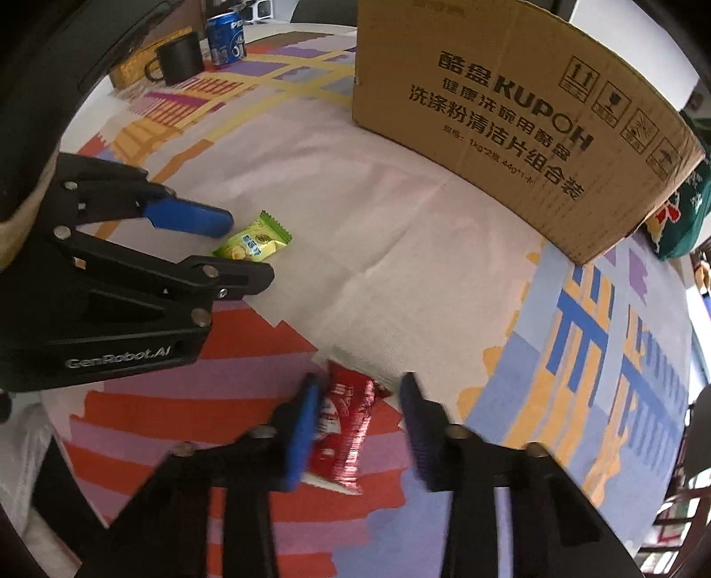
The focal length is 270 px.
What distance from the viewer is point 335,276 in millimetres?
147

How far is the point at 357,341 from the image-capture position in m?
0.14

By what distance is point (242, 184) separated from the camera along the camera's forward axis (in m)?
0.17

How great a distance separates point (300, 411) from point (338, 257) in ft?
0.29

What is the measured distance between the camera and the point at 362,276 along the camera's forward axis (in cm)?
14.8

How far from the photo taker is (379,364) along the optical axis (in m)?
0.13

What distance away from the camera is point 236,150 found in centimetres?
18.7

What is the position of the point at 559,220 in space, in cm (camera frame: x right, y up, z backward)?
(14.0, 6.0, -14.8)

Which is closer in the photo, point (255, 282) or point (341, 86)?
point (255, 282)

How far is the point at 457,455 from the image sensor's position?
0.229ft

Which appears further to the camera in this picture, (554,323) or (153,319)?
(554,323)

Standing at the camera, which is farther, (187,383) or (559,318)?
(559,318)

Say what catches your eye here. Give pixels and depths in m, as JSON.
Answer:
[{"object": "red packet", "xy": [344, 422], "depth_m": 0.109}]

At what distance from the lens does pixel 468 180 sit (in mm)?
180

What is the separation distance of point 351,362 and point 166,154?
26.2cm

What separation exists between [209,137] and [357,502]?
306mm

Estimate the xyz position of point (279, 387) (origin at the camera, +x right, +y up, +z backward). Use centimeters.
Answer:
(-3.8, -3.9, -12.4)

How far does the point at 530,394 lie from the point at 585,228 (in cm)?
11.8
